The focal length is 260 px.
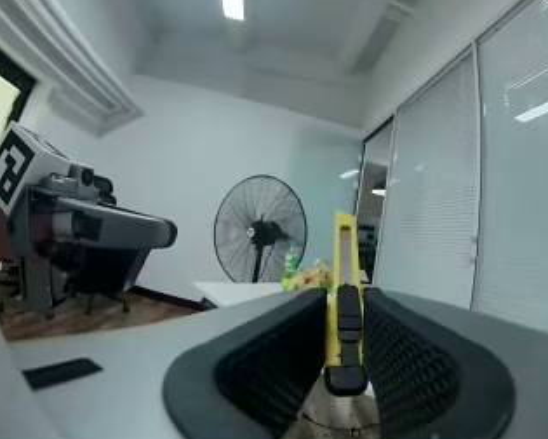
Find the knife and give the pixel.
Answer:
[347, 295]

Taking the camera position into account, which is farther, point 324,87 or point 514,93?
point 324,87

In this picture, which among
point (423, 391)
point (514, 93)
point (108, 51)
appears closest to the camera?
point (423, 391)

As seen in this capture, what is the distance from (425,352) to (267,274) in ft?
6.320

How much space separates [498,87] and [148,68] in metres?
3.717

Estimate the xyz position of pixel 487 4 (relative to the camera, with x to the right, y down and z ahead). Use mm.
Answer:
(1199, -1227, 853)

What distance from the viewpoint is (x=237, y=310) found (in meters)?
0.103

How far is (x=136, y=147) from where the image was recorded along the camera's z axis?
296.8cm

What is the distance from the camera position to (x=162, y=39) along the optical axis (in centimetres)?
303.0

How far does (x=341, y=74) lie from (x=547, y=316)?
339.8 cm

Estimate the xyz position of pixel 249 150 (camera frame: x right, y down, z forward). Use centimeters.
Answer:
(-29.6, -77.1, 298.2)

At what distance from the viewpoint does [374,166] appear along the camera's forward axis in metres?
2.731

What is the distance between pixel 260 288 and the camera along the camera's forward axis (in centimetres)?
123.0

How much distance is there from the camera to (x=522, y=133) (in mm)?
741

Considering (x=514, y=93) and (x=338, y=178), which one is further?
(x=338, y=178)

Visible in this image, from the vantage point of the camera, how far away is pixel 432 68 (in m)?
1.486

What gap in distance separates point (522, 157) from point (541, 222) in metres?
0.295

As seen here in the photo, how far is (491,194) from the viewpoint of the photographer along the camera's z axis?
935 millimetres
